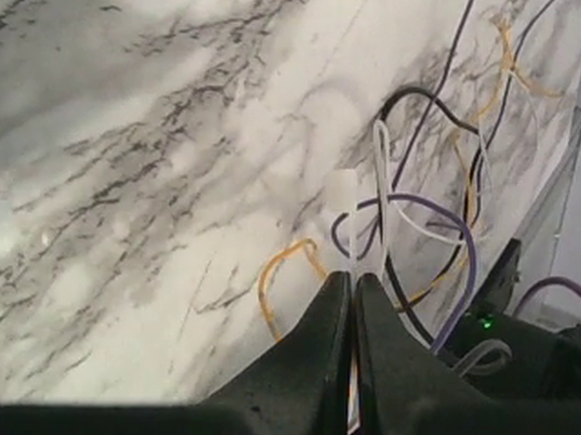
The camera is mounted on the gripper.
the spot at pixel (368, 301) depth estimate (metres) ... 0.123
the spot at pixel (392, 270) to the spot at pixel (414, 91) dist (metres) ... 0.091
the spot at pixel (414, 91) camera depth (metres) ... 0.293
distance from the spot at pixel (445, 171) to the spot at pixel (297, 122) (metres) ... 0.158
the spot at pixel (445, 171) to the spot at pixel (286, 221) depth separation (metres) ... 0.124
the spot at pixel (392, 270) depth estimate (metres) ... 0.341
